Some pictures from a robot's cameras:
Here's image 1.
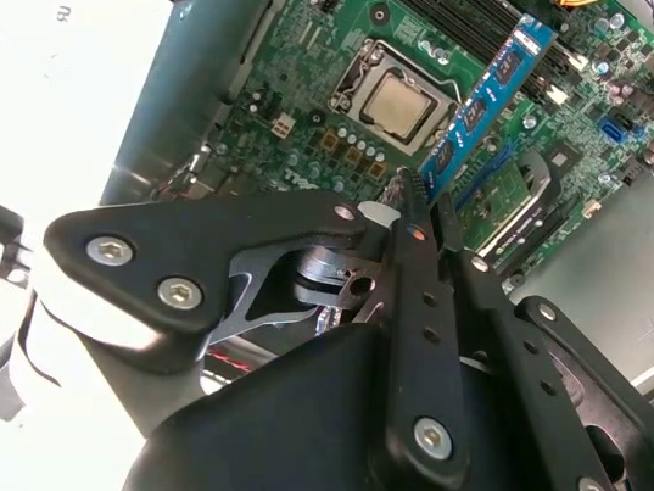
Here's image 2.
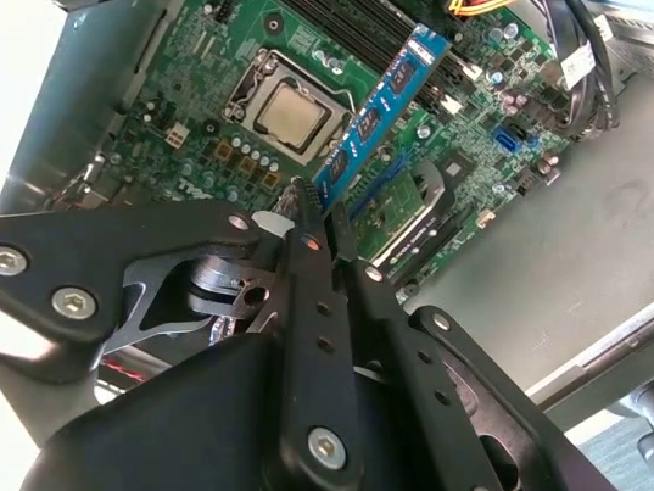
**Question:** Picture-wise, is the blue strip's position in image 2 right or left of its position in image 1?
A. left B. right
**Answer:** A

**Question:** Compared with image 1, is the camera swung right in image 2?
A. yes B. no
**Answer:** A

